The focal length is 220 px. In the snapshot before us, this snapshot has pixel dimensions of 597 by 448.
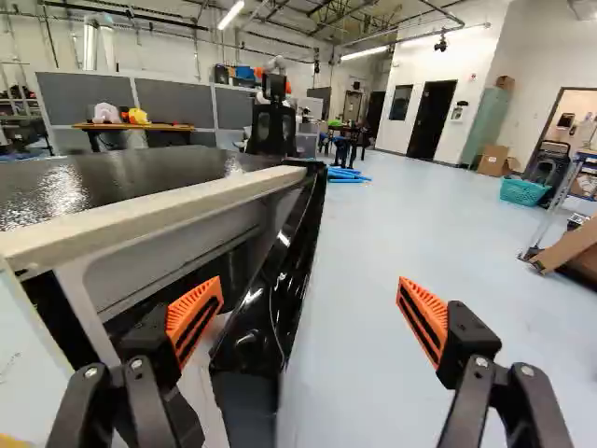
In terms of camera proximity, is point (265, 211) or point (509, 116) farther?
point (509, 116)

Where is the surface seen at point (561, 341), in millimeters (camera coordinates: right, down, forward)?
(1342, 573, 1129)

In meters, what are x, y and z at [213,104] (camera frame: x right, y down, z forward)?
(-1.209, -1.649, 2.834)

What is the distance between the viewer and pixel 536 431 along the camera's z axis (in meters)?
0.07

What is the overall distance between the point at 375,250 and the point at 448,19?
7318 millimetres

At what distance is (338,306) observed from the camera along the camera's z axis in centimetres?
117.7

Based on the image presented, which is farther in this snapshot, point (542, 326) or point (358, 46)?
point (358, 46)

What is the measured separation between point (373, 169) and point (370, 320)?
4.31 metres

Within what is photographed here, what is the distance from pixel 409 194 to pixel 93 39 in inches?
162.42

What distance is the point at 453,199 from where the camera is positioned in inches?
131.57

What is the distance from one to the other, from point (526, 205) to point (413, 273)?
10.770 feet

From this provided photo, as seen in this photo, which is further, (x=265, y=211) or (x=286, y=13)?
(x=286, y=13)

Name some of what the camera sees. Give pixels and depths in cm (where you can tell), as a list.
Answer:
- pale strip (158,207): 22.5 cm
- door (271,299)

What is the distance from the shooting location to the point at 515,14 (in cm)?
465.6

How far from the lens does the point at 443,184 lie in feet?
13.75

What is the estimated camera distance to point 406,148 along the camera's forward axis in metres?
7.06

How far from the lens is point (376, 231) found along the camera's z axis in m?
2.10

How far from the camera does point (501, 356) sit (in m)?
1.03
